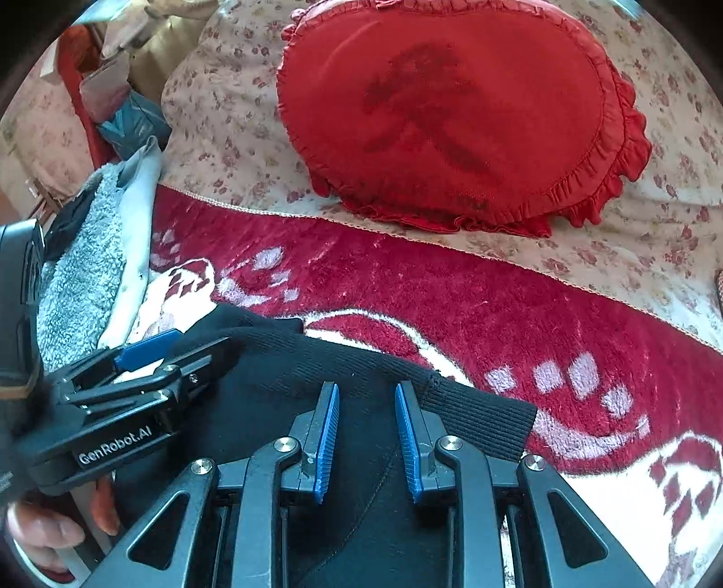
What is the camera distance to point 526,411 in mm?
104

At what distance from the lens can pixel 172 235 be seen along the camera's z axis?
0.356 m

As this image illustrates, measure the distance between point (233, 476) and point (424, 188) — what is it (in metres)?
0.275

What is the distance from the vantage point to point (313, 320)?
7.77 inches

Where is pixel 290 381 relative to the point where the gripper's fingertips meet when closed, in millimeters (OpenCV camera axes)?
(-38, -6, 7)

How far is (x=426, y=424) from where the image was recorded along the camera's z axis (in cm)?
9.3

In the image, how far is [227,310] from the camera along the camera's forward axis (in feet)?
0.605

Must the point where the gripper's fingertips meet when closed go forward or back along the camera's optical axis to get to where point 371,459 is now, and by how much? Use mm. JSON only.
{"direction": "back", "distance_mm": 22}

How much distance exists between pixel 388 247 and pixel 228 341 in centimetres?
15.0

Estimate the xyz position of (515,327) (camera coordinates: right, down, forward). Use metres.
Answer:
(0.099, 0.004, 0.162)

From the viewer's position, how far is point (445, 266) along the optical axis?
0.206 metres

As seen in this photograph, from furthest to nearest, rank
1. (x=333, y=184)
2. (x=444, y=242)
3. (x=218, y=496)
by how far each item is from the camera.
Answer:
(x=333, y=184) → (x=444, y=242) → (x=218, y=496)

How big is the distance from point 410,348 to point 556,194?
0.217m

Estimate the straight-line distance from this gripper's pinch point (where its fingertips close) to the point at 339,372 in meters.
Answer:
0.018

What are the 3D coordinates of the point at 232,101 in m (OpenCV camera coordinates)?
(-0.256, -0.429, 0.376)

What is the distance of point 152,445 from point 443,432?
0.376 ft

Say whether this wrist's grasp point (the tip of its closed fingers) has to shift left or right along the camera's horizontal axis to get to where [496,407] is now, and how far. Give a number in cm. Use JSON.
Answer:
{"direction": "right", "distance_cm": 5.8}

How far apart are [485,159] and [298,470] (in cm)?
26.6

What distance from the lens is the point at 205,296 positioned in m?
0.250

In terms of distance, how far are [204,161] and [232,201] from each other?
0.464ft

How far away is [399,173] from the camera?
0.819ft

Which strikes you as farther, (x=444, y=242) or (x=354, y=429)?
(x=444, y=242)

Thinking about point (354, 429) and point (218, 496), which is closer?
point (218, 496)

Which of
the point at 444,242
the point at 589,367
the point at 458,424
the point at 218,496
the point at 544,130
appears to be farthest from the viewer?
the point at 444,242

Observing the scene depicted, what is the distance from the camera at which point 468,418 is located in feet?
0.358

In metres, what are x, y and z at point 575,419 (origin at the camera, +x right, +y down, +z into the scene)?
(0.122, 0.056, 0.118)
